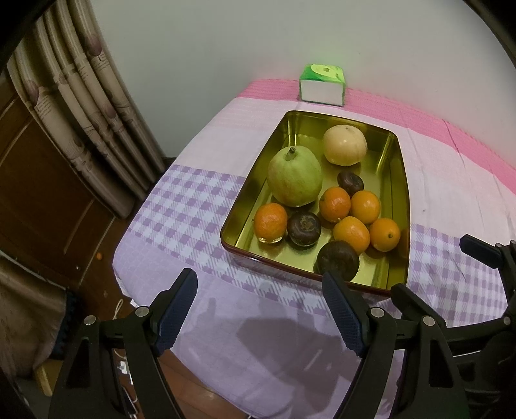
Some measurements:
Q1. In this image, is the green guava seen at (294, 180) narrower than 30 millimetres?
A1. No.

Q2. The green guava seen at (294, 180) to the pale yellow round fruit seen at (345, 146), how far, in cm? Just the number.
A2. 10

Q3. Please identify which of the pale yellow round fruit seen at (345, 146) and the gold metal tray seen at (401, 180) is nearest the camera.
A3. gold metal tray

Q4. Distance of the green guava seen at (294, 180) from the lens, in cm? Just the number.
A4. 19

